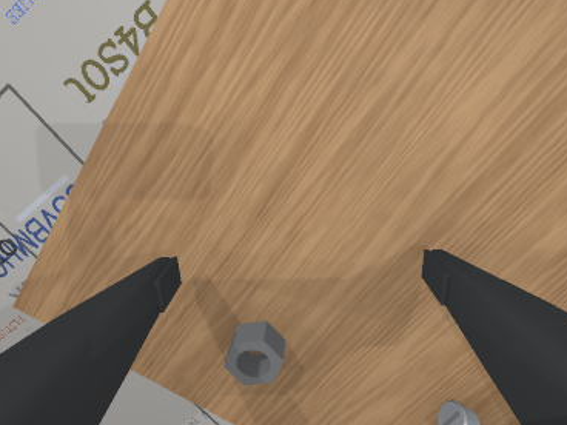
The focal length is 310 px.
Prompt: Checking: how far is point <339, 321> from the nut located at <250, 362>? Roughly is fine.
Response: 5 cm

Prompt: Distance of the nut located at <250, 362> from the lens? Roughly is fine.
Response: 16 cm

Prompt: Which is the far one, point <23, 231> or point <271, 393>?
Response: Point <271, 393>

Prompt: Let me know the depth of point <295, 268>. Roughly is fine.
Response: 15 cm

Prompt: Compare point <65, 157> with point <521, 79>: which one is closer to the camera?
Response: Point <521, 79>

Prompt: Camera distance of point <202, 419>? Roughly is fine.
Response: 19 cm

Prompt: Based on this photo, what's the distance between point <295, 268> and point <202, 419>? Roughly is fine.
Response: 11 cm

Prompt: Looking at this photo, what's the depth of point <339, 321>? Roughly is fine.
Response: 16 cm

